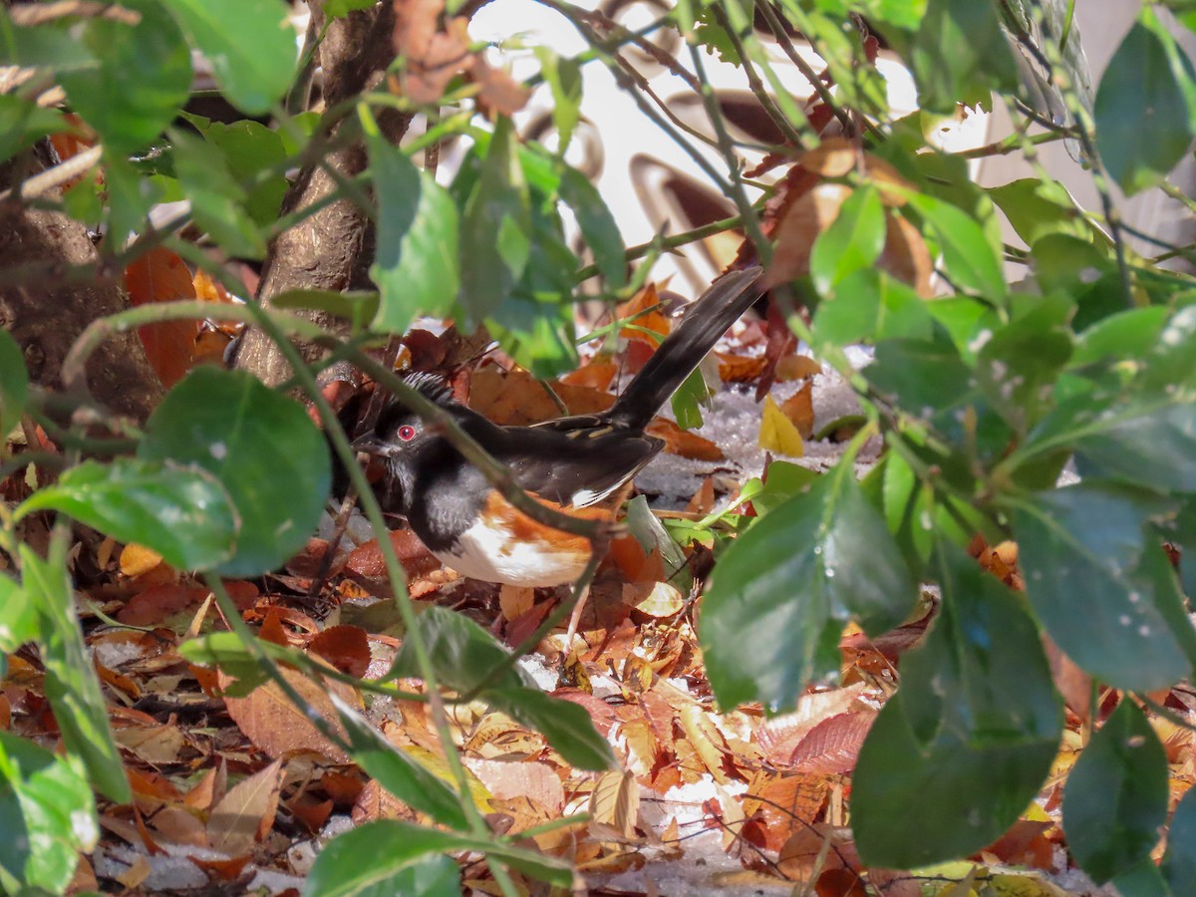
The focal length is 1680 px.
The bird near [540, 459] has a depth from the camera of 80.2 centimeters.
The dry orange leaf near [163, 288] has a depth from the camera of 69.2 centimeters.
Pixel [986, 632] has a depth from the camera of 39.2 centimeters.
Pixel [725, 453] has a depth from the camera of 89.2 centimeters.
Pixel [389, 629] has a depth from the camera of 69.0 centimeters.
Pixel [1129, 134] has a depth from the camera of 40.1 centimeters.
